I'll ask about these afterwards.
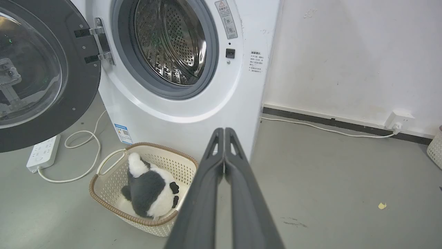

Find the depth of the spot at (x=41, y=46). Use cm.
39.3 cm

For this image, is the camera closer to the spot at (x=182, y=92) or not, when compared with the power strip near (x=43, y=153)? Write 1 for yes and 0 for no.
1

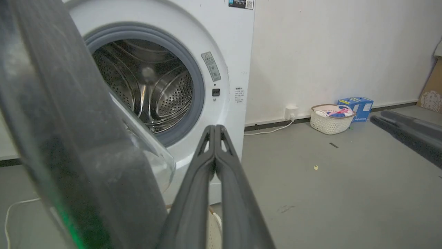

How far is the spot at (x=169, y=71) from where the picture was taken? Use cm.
79.2 cm

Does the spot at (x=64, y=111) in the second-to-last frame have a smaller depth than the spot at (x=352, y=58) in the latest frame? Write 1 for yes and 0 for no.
1

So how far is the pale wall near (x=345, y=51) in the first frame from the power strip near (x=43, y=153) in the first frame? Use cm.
145.2 cm

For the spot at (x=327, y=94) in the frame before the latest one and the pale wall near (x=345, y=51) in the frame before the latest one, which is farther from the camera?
The spot at (x=327, y=94) in the frame before the latest one

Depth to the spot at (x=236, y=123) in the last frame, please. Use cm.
53.6 cm

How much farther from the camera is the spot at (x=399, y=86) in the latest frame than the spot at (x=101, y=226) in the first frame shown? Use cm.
99.8 cm

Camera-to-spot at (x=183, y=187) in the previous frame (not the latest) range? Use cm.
62.6 cm

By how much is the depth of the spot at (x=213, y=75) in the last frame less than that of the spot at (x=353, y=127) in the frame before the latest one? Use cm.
46.2 cm

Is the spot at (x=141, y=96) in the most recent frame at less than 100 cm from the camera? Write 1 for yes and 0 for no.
1

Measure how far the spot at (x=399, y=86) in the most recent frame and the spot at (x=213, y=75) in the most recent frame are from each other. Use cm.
203.5 cm

